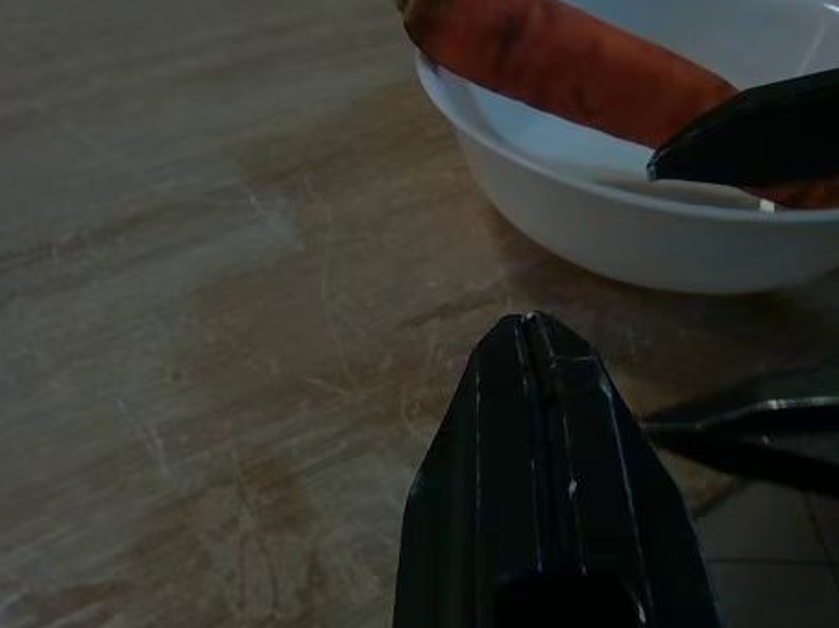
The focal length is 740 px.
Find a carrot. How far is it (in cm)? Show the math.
Position in the image: (520, 43)
Opposite edges: (536, 107), (580, 11)
Span in pixels = sqrt((580 - 536)^2 + (107 - 11)^2) = 106 px
True span ≈ 2.8 cm
Distance = focal length * true span / span in pixels = 740 * 2.8 / 106 = 19.5 cm
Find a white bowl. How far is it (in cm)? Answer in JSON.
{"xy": [566, 181], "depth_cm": 16.6}
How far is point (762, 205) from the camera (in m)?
0.22
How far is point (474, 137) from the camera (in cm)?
17.9
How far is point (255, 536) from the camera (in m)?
0.15
